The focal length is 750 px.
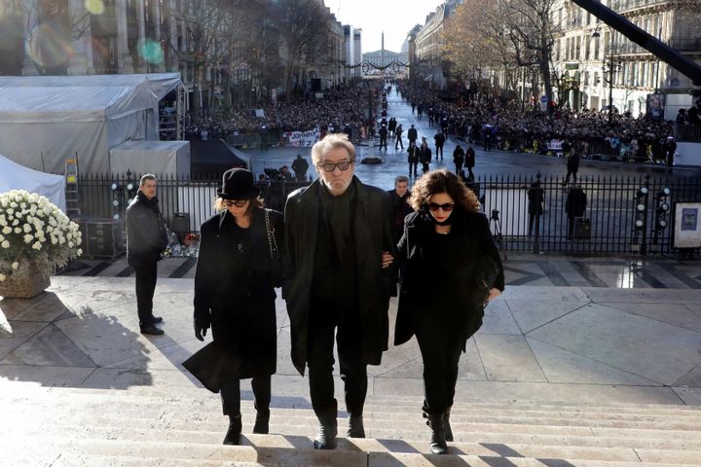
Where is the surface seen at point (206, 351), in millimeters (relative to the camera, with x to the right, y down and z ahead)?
(-888, 731, 4617)

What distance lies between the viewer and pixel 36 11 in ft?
121

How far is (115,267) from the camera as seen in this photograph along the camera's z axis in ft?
40.6

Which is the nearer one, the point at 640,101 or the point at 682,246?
the point at 682,246

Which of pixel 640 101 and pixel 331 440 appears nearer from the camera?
pixel 331 440

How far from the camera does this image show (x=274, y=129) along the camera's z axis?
38.7m

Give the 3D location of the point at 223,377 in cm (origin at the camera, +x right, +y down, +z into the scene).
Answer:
(-78, 89, 458)

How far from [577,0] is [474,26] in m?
49.5

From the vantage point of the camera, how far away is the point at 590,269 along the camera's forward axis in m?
12.4

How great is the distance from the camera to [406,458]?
3.66m

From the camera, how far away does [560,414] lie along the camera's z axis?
5547 mm

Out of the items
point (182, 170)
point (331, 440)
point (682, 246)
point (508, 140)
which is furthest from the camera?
point (508, 140)

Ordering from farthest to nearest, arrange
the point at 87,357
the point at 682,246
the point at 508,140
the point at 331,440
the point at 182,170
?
1. the point at 508,140
2. the point at 182,170
3. the point at 682,246
4. the point at 87,357
5. the point at 331,440

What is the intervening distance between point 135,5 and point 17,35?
1093 cm

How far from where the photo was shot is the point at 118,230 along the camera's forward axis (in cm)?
1291

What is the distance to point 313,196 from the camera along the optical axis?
13.5 feet

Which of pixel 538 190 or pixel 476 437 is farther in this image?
pixel 538 190

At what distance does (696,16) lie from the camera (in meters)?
41.9

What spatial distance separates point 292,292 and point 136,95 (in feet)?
49.3

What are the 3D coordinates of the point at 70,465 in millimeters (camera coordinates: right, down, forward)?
(-1303, 1081, 3479)

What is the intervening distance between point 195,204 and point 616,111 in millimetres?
44517

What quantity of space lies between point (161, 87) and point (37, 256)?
41.1 feet

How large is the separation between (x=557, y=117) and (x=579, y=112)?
414 inches
